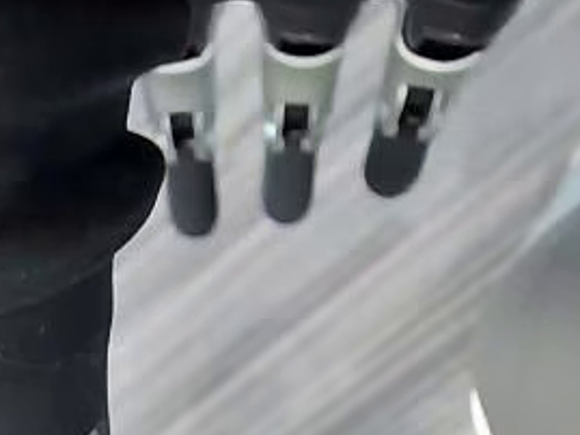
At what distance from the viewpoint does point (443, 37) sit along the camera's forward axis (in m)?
0.132

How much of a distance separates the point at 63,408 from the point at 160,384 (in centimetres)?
52.3

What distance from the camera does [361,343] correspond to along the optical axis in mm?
527

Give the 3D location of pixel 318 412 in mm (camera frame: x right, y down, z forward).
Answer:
(24, 166, 527)

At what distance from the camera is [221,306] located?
555 millimetres

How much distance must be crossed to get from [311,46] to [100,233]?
0.105 meters

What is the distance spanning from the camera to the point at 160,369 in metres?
0.561

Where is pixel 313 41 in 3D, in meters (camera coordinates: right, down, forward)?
(0.004, -0.034, 0.134)

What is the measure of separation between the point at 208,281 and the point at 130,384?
12.1 cm

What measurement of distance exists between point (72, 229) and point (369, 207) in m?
0.494

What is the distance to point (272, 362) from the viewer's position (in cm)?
54.0

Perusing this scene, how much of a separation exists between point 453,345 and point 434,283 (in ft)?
0.173

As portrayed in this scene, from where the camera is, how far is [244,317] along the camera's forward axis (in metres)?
0.550

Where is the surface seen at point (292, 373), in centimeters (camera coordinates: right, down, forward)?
(0.2, 13.4, 53.6)

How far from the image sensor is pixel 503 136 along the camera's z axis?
524 mm

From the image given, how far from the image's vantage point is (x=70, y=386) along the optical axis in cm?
6.2

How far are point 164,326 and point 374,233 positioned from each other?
0.663 feet

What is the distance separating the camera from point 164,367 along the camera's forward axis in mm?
560
